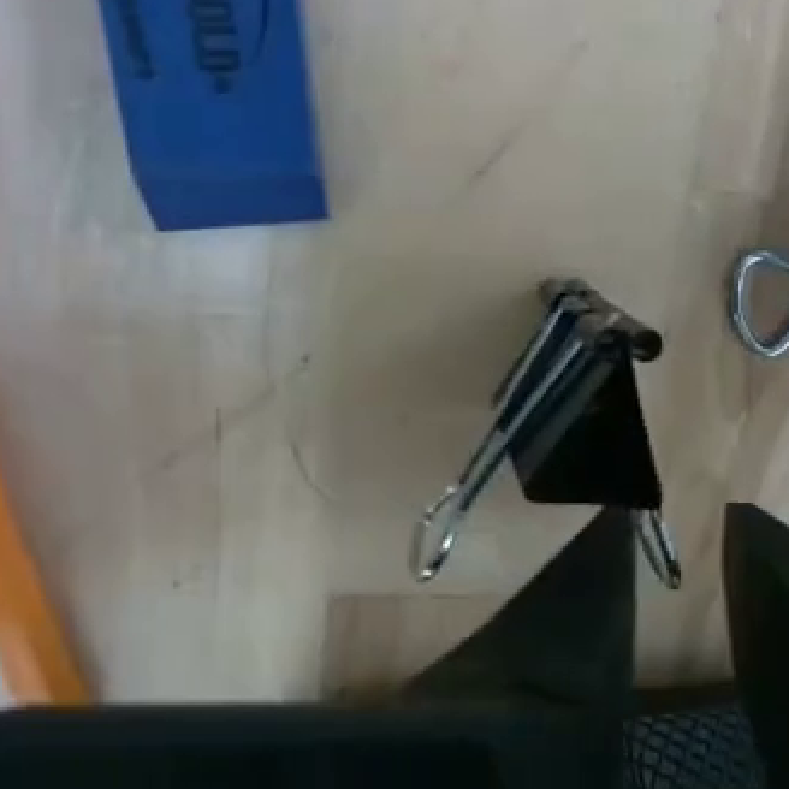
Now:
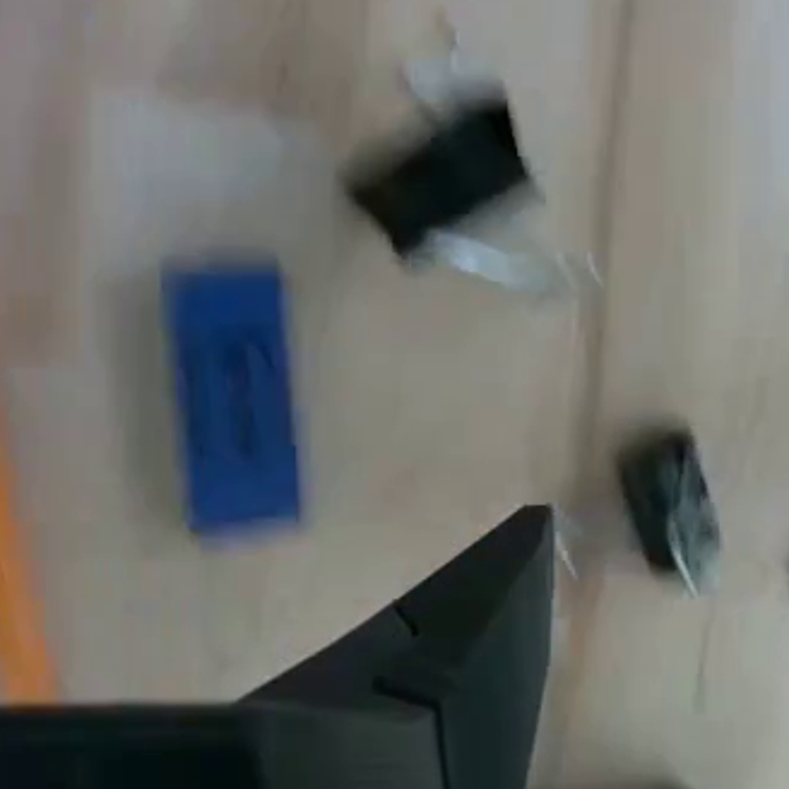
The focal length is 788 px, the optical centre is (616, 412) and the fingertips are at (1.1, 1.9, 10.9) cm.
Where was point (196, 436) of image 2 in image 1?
[133, 41]
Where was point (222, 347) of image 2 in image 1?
out of view
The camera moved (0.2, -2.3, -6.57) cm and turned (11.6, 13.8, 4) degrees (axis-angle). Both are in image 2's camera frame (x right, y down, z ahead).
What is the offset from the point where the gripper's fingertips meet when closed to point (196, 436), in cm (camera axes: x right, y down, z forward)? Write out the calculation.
Same point in image 1: (133, 41)
Lens distortion: small
Corrected for the turn = (133, 41) rotated by (-11.6, -13.8, -4) degrees = (-151, 213)
Parallax in x = -151 − 196 = -347 px
Pixels from centre = -151 − 616 = -767 px
Depth = (focal length × move right − pixels from centre × move ahead) ÷ parallax = (788 × 0.2 − (-767) × (-6.57)) ÷ (-347) = (157.6 − 5039.19) ÷ (-347) = -4881.59 ÷ (-347) = 14.1 cm
Right of the camera = (x − centre x) × depth ÷ focal length = (196 − 616) × 14.1 ÷ 788 = -7.5 cm
Down from the camera = (y − centre y) × depth ÷ focal length = (436 − 412) × 14.1 ÷ 788 = 0.4 cm
From the fingertips = (right, down, depth) − fingertips = (-7.5, 0.4, 14.1) − (1.1, 1.9, 10.9) = (-8.6, -1.5, 3.2) cm
Between the fingers? no
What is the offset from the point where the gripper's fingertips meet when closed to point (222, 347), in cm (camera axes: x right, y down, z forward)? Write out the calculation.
Same point in image 1: out of view, so can't triangulate
Depth ≈ 14.2 cm
Right of the camera = (x − centre x) × depth ÷ focal length = (222 − 616) × 14.2 ÷ 788 = -7.1 cm
Down from the camera = (y − centre y) × depth ÷ focal length = (347 − 412) × 14.2 ÷ 788 = -1.2 cm
From the fingertips = (right, down, depth) − fingertips = (-7.1, -1.2, 14.2) − (1.1, 1.9, 10.9) = (-8.2, -3.1, 3.3) cm
Between the fingers? no
